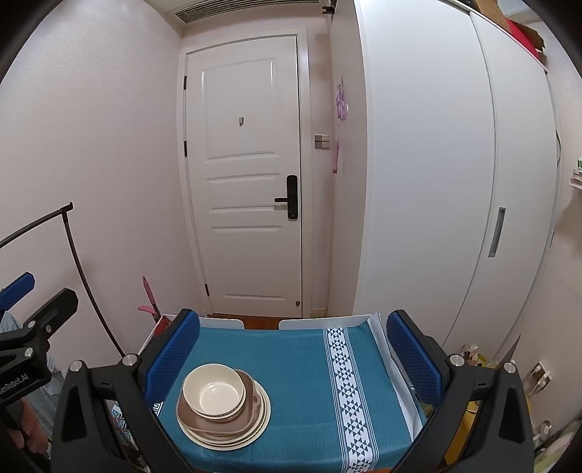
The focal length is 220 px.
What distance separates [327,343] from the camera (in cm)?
55.6

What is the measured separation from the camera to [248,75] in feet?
3.379

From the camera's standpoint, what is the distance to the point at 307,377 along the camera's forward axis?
1.511ft

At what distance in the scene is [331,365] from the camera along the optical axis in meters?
0.491

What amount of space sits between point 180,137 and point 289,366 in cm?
142.2

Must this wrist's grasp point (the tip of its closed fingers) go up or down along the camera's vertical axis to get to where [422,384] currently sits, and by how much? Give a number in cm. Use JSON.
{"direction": "down", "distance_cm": 2.4}

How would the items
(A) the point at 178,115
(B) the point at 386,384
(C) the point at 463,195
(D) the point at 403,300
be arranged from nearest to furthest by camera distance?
(B) the point at 386,384 → (C) the point at 463,195 → (D) the point at 403,300 → (A) the point at 178,115

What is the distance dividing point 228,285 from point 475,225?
64.54 inches

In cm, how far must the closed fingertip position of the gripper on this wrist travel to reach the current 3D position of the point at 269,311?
172.5

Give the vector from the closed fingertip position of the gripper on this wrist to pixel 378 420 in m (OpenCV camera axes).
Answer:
(0.185, 0.325, 0.204)

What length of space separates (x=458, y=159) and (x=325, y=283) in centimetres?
124.2

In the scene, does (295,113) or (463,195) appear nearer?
(463,195)

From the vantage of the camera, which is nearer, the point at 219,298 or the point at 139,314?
the point at 139,314

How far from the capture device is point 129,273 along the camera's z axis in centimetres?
88.1

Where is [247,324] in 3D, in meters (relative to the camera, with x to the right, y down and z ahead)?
(-0.338, 0.618, 1.689)

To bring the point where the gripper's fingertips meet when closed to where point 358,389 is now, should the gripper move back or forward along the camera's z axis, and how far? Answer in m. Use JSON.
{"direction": "forward", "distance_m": 0.286}

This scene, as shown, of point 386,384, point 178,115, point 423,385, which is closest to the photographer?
point 423,385

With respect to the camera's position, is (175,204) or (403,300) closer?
(403,300)

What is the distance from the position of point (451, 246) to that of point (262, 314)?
58.94 inches

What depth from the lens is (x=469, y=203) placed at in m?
0.618

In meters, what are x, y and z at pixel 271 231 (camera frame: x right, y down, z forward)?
(-0.124, -0.109, 1.464)

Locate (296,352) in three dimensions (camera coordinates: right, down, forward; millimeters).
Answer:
(17, 274, 535)

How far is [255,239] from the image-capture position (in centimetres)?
150.0

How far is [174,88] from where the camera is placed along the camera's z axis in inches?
39.97

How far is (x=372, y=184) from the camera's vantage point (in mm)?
641

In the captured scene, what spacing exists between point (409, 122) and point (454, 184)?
27.5cm

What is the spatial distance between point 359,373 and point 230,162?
4.236 feet
